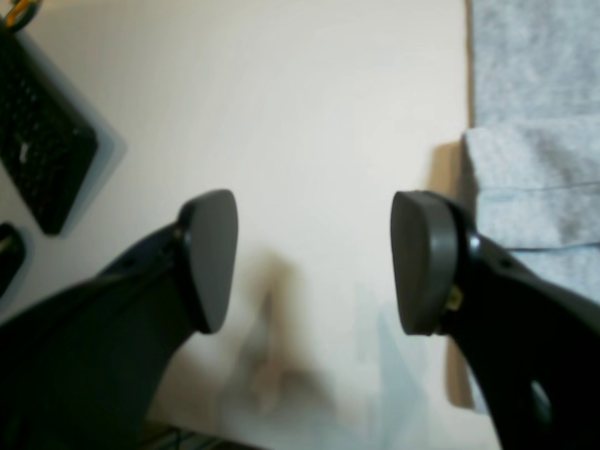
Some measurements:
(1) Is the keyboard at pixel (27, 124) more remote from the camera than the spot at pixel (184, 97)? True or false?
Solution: True.
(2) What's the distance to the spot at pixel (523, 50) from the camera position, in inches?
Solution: 7.5 inches.
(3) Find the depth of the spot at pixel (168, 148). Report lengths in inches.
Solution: 12.7 inches.
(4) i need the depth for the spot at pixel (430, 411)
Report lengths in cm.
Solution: 18.9 centimeters.
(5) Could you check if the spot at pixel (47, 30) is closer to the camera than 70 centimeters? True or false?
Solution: True.
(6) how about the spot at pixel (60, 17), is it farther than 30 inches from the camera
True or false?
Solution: False.
